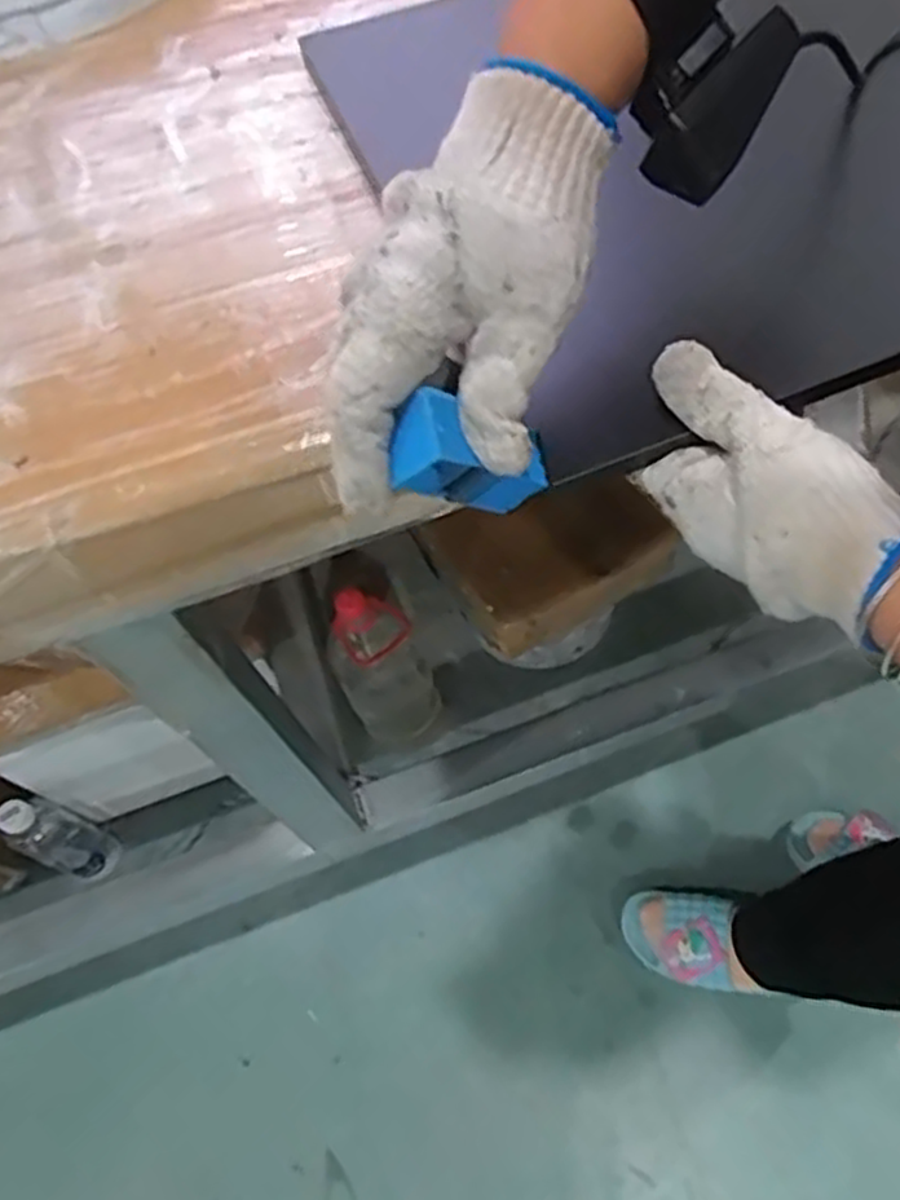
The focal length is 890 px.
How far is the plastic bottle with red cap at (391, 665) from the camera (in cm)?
99.6
